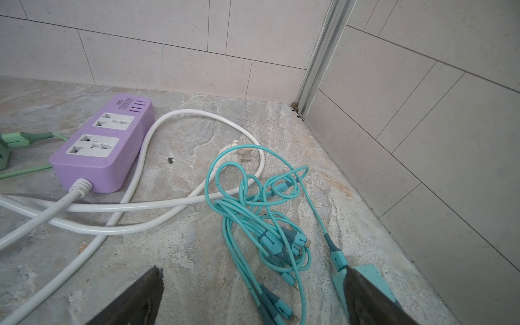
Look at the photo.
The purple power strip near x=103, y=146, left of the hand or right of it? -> Left
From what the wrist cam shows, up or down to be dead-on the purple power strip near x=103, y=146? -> Up
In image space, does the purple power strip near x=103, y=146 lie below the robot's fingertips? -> No
